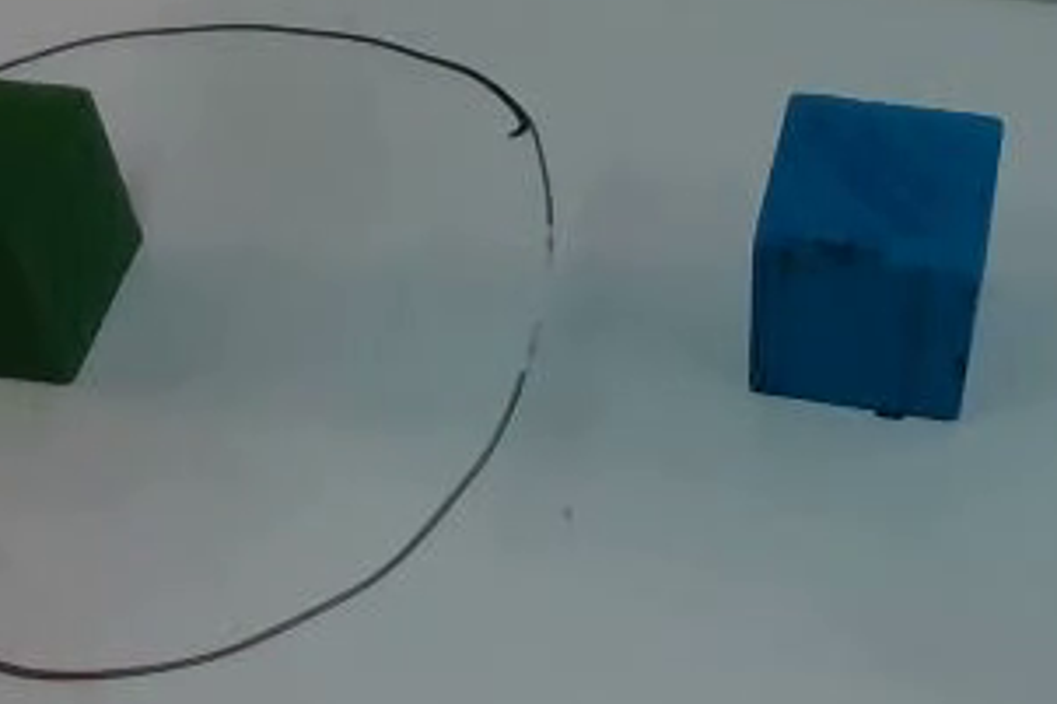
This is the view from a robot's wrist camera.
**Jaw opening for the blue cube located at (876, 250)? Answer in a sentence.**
The estimated width of the blue cube located at (876, 250) is 4.9 centimeters.

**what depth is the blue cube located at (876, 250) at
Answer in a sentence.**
The range from the camera to the blue cube located at (876, 250) is 45.5 centimeters.

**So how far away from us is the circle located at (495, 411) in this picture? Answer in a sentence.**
The z-distance from the camera to the circle located at (495, 411) is 49.4 centimeters.

